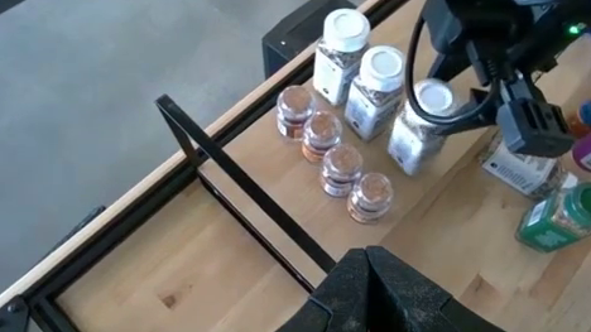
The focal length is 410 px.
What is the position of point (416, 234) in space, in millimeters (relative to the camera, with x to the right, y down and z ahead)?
(144, 81, 474)

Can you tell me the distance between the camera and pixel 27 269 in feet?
4.281

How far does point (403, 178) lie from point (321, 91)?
142 millimetres

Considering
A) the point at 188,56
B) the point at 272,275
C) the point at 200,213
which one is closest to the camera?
the point at 272,275

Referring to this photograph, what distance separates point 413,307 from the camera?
0.219 feet

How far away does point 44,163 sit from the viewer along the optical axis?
1.468 m

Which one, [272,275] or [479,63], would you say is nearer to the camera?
[479,63]

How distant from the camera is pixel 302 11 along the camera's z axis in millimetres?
1052

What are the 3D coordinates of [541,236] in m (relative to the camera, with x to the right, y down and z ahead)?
(0.276, 0.079, 0.434)

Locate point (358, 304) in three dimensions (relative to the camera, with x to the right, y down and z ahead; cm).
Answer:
(1.1, 2.4, 6.9)

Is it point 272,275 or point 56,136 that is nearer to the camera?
point 272,275

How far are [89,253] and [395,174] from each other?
1.142ft

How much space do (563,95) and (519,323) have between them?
13.27 inches

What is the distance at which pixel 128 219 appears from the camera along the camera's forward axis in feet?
1.543

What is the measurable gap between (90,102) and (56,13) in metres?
0.492

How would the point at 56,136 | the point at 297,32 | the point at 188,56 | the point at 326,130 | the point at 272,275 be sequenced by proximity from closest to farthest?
the point at 326,130 → the point at 272,275 → the point at 297,32 → the point at 56,136 → the point at 188,56

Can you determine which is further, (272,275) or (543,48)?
(272,275)

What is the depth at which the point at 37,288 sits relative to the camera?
433mm

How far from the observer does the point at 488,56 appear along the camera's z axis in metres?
0.277

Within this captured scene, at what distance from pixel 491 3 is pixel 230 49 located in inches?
59.49

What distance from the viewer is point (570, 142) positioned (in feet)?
0.882

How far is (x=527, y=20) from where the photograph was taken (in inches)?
10.54

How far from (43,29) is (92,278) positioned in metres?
1.644
